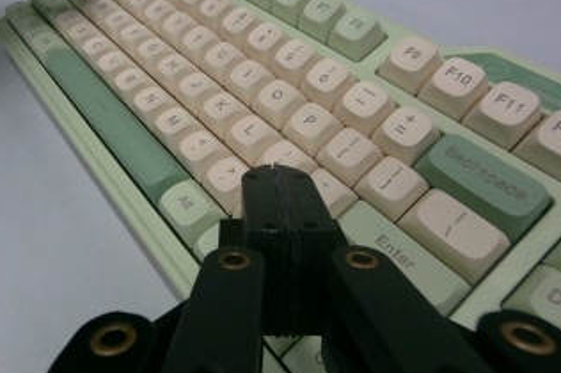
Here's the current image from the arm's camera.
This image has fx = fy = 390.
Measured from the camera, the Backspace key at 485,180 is 11.9 centimetres away.
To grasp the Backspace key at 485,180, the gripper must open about 1.7 centimetres.
